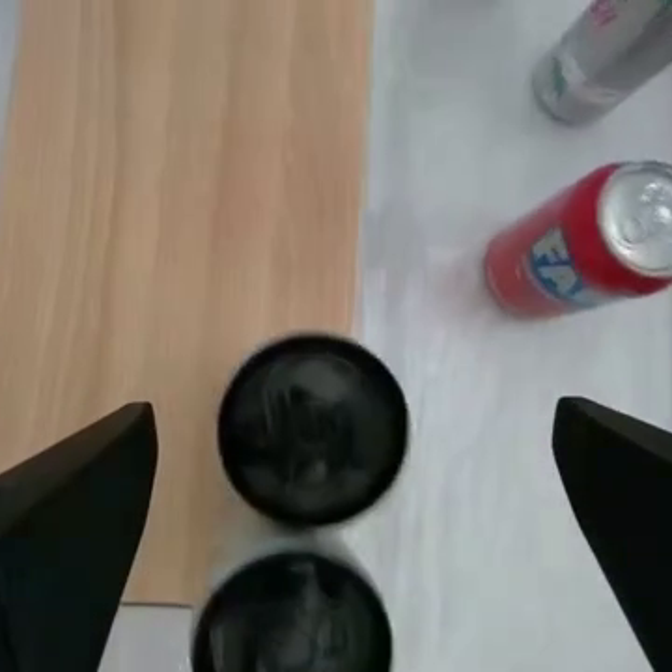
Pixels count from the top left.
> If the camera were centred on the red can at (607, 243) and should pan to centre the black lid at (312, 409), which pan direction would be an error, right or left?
right
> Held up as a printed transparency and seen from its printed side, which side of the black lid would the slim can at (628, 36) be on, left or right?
right
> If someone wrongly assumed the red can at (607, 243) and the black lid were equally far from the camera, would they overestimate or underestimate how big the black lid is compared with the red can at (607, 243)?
overestimate
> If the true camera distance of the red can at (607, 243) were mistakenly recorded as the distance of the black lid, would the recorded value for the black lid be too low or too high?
too high
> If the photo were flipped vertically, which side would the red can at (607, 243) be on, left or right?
right
